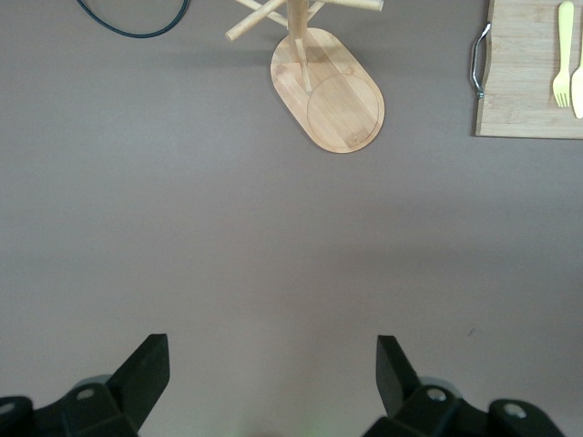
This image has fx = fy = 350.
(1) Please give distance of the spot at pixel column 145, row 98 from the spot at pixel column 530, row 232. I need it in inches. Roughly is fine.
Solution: That's roughly 28 inches.
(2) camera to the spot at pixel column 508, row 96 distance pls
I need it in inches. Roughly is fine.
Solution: The spot at pixel column 508, row 96 sits about 23 inches away.
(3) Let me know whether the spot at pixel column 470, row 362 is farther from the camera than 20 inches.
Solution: yes
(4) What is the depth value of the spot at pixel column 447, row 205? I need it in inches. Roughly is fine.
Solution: Its depth is about 25 inches.
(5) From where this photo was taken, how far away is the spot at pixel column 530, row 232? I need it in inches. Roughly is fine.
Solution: That's 25 inches.
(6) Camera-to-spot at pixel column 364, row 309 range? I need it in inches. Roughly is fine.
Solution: It's 26 inches away.
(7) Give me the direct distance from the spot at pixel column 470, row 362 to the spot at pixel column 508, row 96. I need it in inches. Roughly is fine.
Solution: About 19 inches apart.
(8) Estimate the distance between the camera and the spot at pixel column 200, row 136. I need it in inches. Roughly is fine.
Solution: Its depth is about 24 inches.
